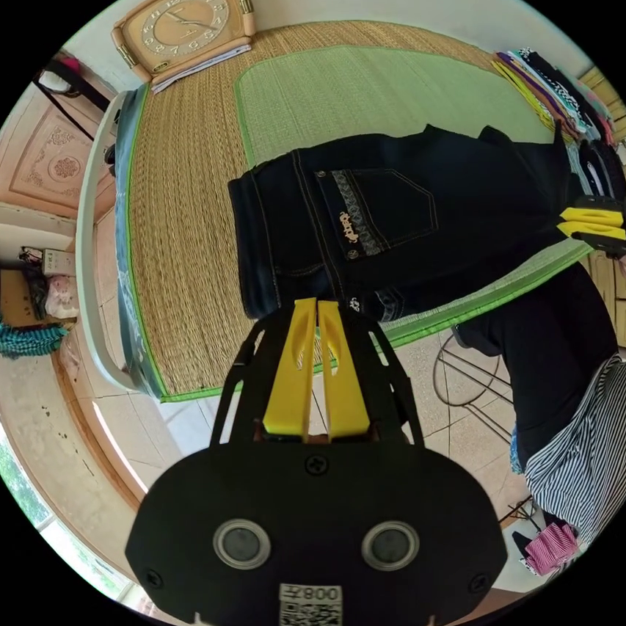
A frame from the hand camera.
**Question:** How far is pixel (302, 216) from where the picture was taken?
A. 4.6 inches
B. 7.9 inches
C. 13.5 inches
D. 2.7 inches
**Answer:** C. 13.5 inches

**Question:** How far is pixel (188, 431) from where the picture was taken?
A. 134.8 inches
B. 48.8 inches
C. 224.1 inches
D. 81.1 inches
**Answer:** B. 48.8 inches

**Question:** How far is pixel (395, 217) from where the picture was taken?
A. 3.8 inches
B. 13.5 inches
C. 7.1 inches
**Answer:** B. 13.5 inches

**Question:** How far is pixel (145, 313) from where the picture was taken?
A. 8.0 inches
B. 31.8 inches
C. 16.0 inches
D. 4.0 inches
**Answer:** C. 16.0 inches

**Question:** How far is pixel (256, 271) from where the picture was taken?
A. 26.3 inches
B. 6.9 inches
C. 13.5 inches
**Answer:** C. 13.5 inches

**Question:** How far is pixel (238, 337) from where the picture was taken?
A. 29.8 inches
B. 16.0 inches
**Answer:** B. 16.0 inches

